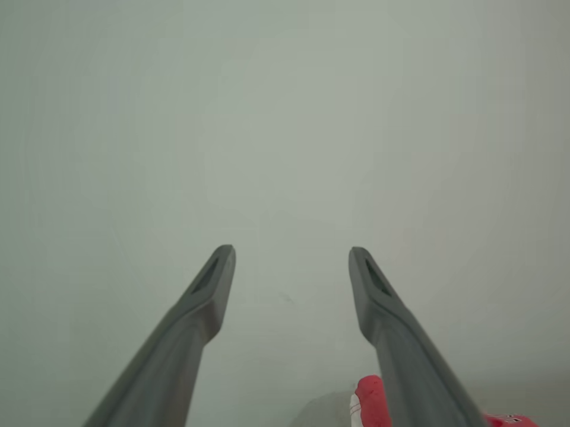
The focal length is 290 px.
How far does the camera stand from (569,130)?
51.2cm

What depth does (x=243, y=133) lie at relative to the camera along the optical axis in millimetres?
529

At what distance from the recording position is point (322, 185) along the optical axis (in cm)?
53.2

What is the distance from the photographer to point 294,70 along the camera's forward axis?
0.521 meters

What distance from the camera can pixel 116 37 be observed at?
0.521 metres

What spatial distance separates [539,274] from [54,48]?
0.999 meters

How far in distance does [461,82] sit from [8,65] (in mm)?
814

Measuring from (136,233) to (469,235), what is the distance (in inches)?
24.86

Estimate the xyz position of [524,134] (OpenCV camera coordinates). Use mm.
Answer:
(441, -147, 515)

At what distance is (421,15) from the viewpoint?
19.98 inches

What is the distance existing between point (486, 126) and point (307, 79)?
0.336 metres

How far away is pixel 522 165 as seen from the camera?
51.8 cm

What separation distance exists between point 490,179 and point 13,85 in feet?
2.922

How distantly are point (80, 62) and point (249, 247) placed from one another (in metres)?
0.442

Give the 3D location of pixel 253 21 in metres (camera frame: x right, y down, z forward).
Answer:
(-0.056, -0.331, 0.516)

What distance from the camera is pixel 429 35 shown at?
51.0cm

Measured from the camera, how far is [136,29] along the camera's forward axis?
52.0cm

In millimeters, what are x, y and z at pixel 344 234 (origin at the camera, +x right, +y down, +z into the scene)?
(108, 40, 537)
